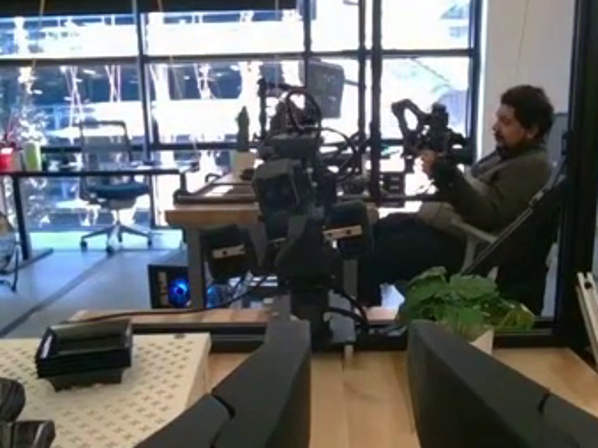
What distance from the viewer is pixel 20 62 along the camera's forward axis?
178.34 inches

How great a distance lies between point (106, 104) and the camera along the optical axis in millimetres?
4568

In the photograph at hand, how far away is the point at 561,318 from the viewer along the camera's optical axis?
0.785 metres

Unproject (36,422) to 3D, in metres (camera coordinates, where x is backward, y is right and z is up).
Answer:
(-0.290, -0.135, -0.102)

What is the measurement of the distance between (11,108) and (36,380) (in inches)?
187.22

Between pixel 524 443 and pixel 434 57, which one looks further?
pixel 434 57

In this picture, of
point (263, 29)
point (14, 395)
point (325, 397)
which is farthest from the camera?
point (263, 29)

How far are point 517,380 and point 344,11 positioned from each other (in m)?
4.517

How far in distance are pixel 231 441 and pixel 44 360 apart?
0.378 m

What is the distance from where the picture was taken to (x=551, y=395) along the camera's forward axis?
0.073 metres

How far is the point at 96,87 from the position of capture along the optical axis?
455.3 centimetres

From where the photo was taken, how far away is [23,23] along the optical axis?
4502 millimetres

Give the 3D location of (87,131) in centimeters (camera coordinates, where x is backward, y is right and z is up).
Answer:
(-459.1, -167.4, 72.9)

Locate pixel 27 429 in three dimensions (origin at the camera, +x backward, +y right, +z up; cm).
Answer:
(-28.7, -13.8, -10.5)

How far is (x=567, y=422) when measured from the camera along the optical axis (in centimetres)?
6.4

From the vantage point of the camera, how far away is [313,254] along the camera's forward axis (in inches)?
24.14

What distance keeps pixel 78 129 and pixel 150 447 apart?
4908 mm

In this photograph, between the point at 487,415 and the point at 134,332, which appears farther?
the point at 134,332

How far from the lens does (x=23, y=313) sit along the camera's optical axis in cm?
357.1

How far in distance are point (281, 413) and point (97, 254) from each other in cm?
515.1

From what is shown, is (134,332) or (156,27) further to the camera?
(156,27)

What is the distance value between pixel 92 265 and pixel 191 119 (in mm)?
1444

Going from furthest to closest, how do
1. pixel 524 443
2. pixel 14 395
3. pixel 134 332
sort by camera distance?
pixel 134 332, pixel 14 395, pixel 524 443
